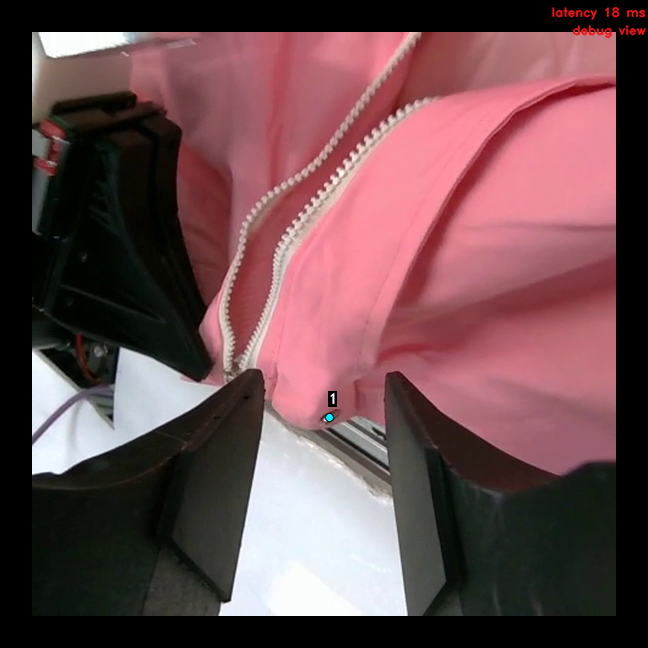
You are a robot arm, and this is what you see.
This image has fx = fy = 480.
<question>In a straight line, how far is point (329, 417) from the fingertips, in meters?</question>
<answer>Something like 0.079 m.</answer>
